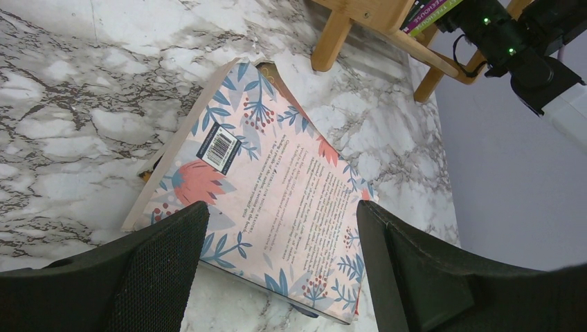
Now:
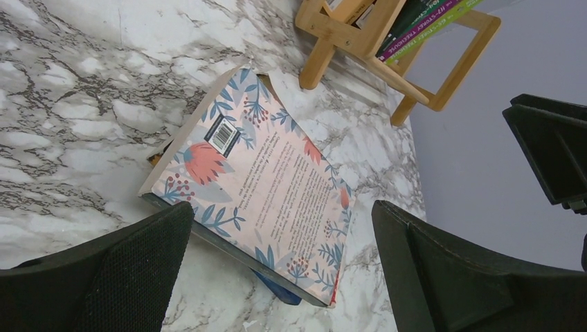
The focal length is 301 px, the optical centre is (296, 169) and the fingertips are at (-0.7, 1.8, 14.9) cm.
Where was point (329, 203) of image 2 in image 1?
[348, 209]
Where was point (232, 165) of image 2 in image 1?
[233, 183]
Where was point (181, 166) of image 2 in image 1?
[170, 193]
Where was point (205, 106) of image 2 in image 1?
[197, 114]
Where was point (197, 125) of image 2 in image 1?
[187, 140]
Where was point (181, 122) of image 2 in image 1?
[176, 126]
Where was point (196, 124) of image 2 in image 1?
[186, 139]
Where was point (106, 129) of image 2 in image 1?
[86, 146]
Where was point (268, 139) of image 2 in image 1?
[275, 144]
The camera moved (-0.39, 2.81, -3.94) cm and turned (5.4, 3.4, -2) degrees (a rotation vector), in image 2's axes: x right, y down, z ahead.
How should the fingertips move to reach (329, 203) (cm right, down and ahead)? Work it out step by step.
Match in image 1: (348, 209)
Lens distortion: small
Without the rotation = (348, 209) rotated by (-5.4, -3.4, 2) degrees = (329, 239)
Shift in y = 239 - 203 = 36 px
Pixels from centre = 239 - 169 = 70 px
Depth = (focal length * move down - pixels from centre * move ahead) / shift = (301 * 2.81 - 70 * (-3.94)) / 36 = (845.81 - (-275.8)) / 36 = 1121.61 / 36 = 31.2 cm
Right of the camera = (x - centre x) * depth / focal length = (329 - 296) * 31.2 / 301 = 3.4 cm
Down from the camera = (y - centre y) * depth / focal length = (203 - 169) * 31.2 / 301 = 3.5 cm
Offset = (right, down, depth) - fingertips = (3.4, 3.5, 31.2) - (-0.7, 1.8, 14.9) = (4.1, 1.7, 16.3) cm
If I closed now, would that point be between the fingertips? no
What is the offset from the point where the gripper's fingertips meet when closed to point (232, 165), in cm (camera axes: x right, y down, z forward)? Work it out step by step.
Match in image 1: (233, 183)
Lens distortion: small
Without the rotation = (233, 183) rotated by (-5.4, -3.4, 2) degrees = (212, 209)
Shift in y = 209 - 165 = 44 px
Pixels from centre = 209 - 169 = 40 px
Depth = (focal length * move down - pixels from centre * move ahead) / shift = (301 * 2.81 - 40 * (-3.94)) / 44 = (845.81 - (-157.6)) / 44 = 1003.41 / 44 = 22.8 cm
Right of the camera = (x - centre x) * depth / focal length = (232 - 296) * 22.8 / 301 = -4.8 cm
Down from the camera = (y - centre y) * depth / focal length = (165 - 169) * 22.8 / 301 = -0.3 cm
Offset = (right, down, depth) - fingertips = (-4.8, -0.3, 22.8) - (-0.7, 1.8, 14.9) = (-4.1, -2.1, 7.9) cm
If I closed now, would that point be between the fingertips? no
